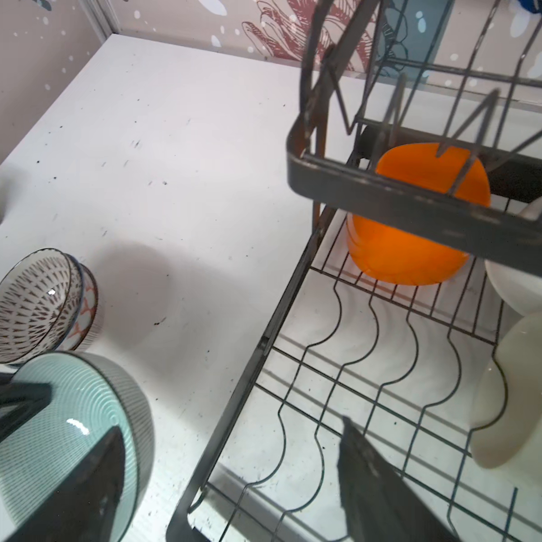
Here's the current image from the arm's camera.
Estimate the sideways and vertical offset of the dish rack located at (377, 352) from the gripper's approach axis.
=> 14.6 centimetres to the right / 11.9 centimetres down
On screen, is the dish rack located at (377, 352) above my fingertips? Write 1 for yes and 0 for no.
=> 1
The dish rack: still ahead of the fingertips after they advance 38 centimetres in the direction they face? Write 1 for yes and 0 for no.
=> 0
